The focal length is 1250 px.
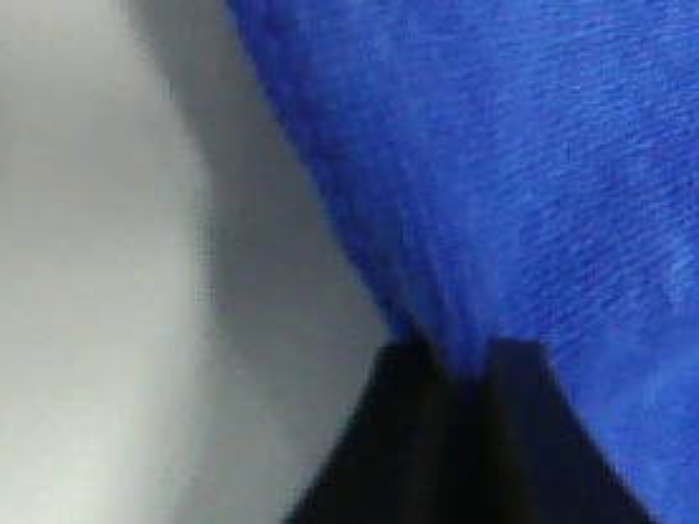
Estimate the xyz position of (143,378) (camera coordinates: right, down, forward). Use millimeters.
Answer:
(-24, 13, 153)

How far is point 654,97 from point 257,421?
2.66 inches

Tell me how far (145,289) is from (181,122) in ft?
0.07

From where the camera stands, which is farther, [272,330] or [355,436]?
[272,330]

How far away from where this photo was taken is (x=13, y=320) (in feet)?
0.47

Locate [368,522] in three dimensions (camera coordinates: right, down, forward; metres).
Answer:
(0.001, 0.017, 0.088)

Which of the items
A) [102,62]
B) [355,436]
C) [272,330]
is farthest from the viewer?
[272,330]

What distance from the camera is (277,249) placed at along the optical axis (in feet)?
0.52

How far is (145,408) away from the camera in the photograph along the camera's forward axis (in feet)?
0.51

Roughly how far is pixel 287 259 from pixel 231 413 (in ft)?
0.07

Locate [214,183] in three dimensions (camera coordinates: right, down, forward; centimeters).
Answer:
(-1.6, -0.9, 15.1)

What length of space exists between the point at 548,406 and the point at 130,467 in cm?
6.8

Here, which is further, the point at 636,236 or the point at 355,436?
the point at 636,236

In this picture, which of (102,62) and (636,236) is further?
(636,236)

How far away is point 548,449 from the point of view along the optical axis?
9.6 centimetres

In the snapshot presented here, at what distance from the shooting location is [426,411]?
103mm

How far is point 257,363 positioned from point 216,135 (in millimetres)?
31

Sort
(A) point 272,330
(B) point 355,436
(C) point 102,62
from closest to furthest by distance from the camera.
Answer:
1. (B) point 355,436
2. (C) point 102,62
3. (A) point 272,330

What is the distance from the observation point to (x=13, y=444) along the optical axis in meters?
0.15

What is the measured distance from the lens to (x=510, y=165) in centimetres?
15.2

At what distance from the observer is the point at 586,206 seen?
0.16 m

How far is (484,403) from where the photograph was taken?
10.5 centimetres
